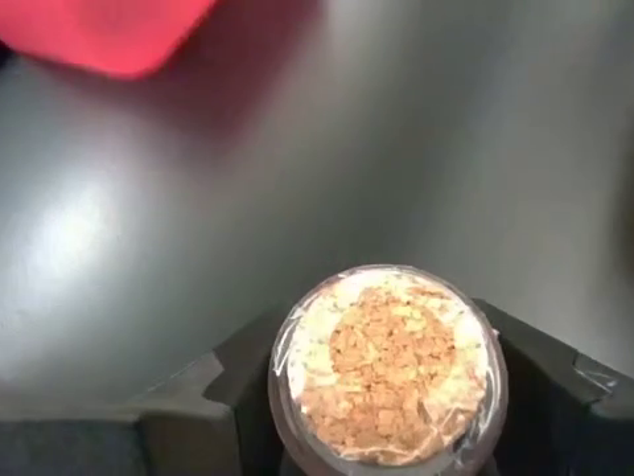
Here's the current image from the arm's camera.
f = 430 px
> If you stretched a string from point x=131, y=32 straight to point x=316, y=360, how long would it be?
About 18.3 centimetres.
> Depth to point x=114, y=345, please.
About 14.7 centimetres.
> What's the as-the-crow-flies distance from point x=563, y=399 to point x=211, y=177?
About 14.4 centimetres.
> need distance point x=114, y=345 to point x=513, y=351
About 12.7 centimetres.
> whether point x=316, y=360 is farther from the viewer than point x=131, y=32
No.
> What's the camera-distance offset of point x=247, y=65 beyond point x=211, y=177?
About 2.8 centimetres.
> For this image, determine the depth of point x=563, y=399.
About 6.0 centimetres.
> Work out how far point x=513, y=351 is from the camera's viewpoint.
About 7.5 centimetres.
